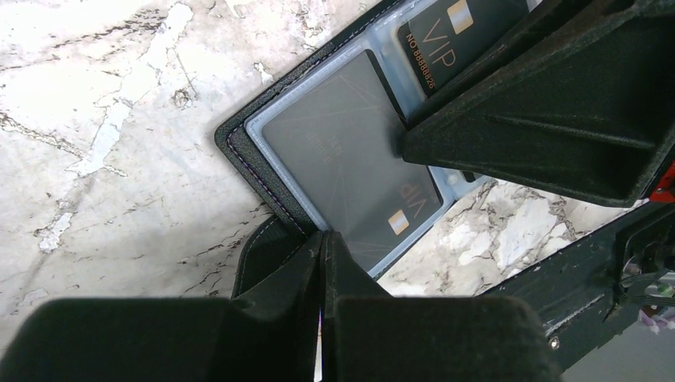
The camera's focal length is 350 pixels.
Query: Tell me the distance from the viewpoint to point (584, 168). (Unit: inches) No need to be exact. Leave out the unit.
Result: 5
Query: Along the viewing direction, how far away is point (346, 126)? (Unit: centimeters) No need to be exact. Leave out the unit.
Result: 14
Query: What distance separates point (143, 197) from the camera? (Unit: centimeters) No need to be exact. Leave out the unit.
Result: 12
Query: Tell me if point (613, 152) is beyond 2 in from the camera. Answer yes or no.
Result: yes
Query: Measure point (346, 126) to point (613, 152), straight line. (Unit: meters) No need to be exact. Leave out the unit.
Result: 0.10
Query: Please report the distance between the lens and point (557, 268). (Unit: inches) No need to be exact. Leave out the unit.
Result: 10
